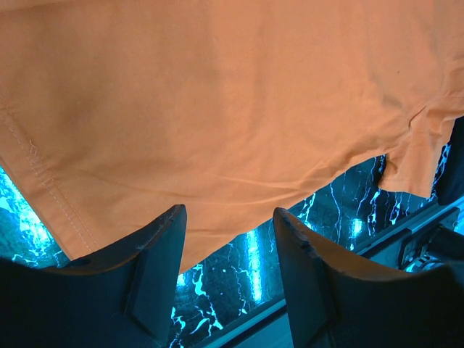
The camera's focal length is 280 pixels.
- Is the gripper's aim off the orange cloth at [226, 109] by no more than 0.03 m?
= yes
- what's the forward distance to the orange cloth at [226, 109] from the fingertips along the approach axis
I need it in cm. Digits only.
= 11.1
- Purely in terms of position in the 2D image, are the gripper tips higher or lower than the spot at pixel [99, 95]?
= lower
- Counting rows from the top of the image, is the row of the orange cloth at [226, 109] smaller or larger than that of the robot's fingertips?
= smaller
